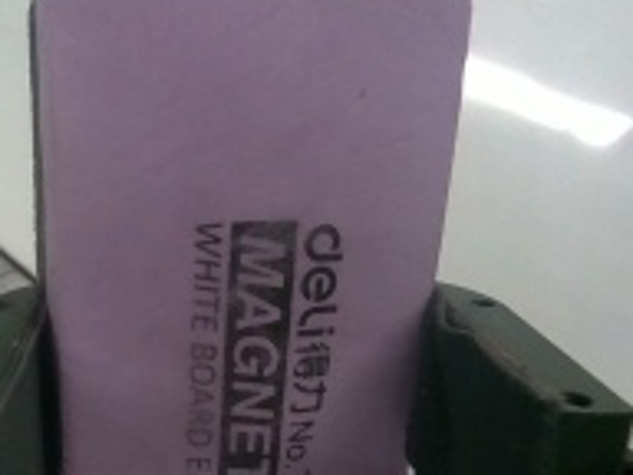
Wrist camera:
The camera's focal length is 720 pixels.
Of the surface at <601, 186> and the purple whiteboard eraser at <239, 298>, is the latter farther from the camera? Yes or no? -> no
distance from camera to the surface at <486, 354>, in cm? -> Looks like 8.4 cm.
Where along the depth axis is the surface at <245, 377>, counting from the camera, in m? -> Looks like 0.086 m.
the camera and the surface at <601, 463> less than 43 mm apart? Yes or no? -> no
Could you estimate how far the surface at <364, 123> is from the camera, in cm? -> Somewhere near 8.4 cm.
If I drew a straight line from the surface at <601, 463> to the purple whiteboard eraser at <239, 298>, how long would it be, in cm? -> Around 4.1 cm.
